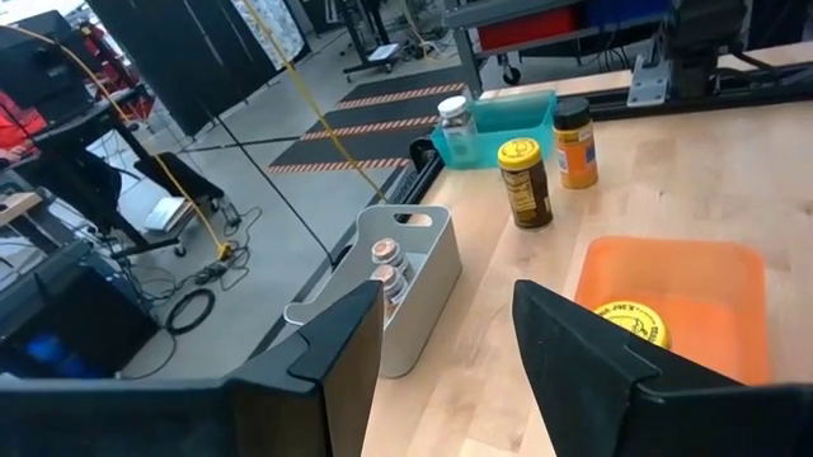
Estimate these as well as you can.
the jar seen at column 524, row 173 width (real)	4.7cm
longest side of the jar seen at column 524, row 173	11.4cm
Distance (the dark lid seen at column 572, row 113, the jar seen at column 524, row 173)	10.1cm
